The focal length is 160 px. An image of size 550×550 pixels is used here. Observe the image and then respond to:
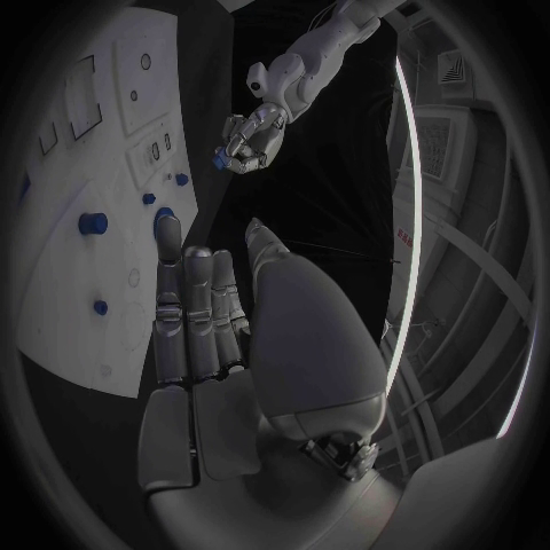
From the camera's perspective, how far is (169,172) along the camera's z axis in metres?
0.228

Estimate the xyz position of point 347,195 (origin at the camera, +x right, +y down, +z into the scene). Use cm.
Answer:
(47.6, -39.1, 84.1)

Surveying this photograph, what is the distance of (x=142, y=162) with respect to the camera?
154 mm

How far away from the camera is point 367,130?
2.690 ft

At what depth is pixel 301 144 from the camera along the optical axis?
29.43 inches

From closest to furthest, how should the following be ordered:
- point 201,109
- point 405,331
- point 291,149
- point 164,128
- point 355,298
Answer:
1. point 164,128
2. point 201,109
3. point 291,149
4. point 355,298
5. point 405,331

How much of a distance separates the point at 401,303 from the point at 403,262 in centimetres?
56.2

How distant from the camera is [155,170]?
18.7 cm

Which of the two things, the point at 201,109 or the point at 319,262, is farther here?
the point at 319,262

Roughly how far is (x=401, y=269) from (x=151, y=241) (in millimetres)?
3113

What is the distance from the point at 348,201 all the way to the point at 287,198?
0.397m

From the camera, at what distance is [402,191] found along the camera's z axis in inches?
85.83

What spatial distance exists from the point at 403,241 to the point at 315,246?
2.514m

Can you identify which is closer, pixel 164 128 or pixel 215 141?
pixel 164 128

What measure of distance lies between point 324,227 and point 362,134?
2.183 feet

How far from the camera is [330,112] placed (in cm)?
73.0

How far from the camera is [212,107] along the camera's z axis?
33.5cm

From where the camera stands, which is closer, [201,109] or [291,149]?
[201,109]

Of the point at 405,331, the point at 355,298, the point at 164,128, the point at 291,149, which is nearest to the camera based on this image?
the point at 164,128

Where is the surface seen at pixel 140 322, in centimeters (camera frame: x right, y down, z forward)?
(-21.6, 6.4, 19.9)

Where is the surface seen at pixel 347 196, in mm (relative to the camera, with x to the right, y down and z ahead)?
(476, -385, 842)

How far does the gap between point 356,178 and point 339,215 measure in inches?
10.22

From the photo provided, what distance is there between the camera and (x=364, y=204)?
87.3 centimetres
